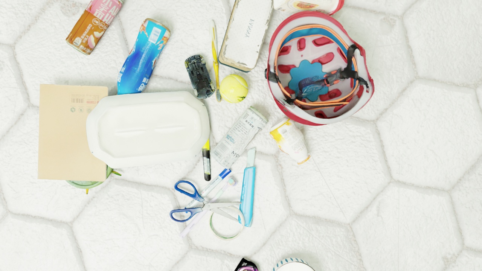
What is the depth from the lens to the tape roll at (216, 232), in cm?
81.1
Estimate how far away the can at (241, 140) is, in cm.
79.1
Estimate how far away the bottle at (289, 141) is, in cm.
79.2
